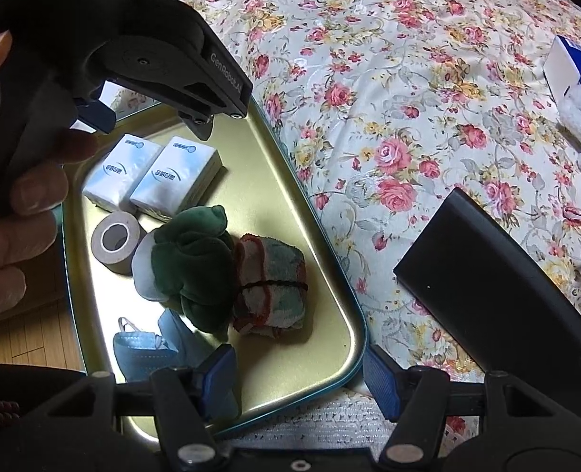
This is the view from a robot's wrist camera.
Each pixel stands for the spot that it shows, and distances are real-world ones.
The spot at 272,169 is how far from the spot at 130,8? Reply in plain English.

Approximately 22.1 cm.

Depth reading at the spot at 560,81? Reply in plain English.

Maybe 26.2 cm.

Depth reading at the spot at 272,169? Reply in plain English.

Its depth is about 31.0 cm.

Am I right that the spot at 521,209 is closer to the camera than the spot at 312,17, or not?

yes

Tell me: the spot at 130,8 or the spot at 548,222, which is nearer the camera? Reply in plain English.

The spot at 130,8 is the nearer one.

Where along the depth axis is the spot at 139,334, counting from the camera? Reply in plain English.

The camera is 20.5 cm from the spot at 139,334.

